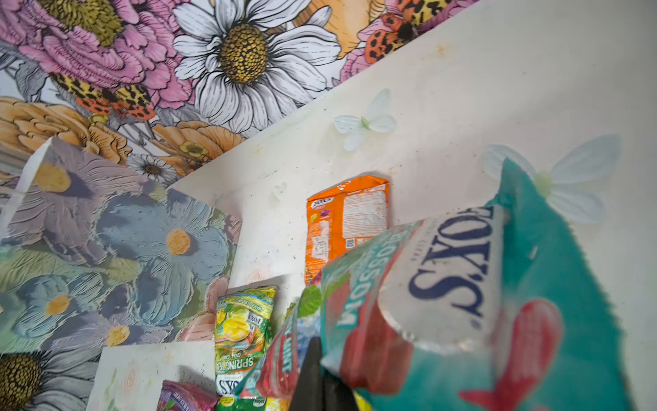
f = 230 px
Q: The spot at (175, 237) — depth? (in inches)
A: approximately 13.0 inches
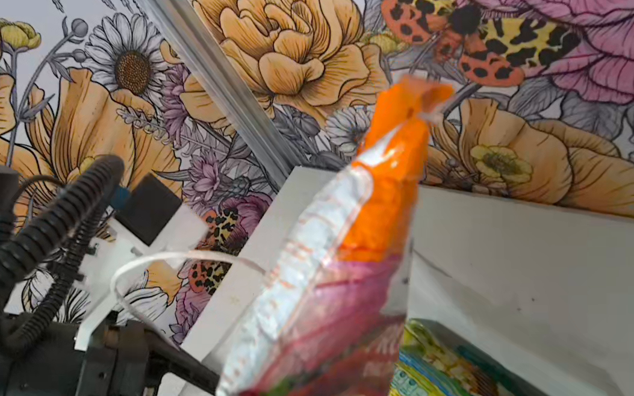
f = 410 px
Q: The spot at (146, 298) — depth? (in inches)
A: approximately 22.7 inches
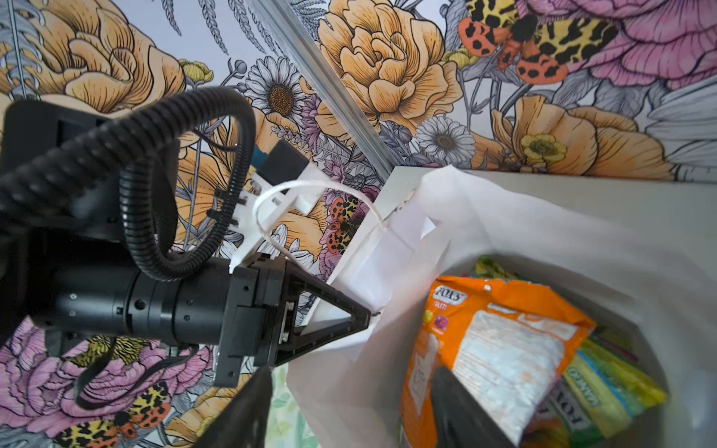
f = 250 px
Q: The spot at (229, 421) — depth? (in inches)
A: approximately 2.6 inches
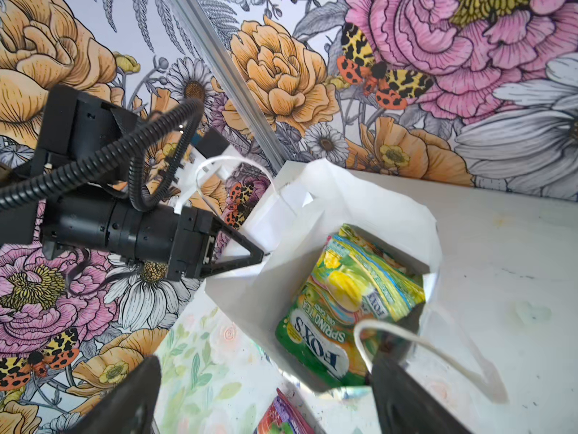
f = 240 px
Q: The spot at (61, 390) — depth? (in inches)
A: approximately 18.8 inches
